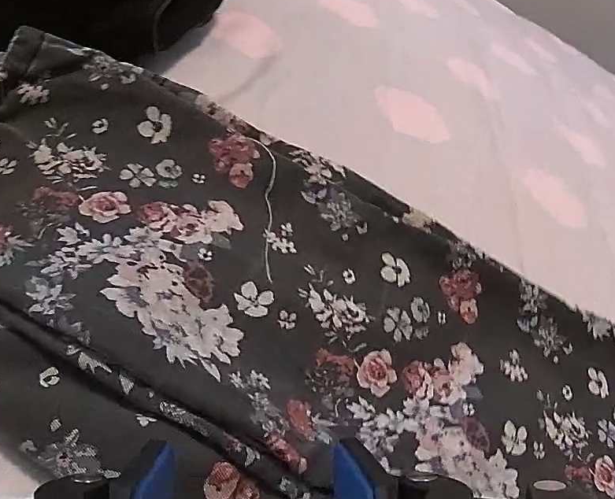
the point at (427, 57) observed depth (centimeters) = 58.1
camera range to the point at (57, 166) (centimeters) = 22.6
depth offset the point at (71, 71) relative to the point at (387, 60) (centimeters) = -28.5
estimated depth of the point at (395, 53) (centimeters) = 55.2
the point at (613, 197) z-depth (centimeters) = 55.5
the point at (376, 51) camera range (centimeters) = 53.4
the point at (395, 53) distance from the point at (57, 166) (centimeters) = 41.0
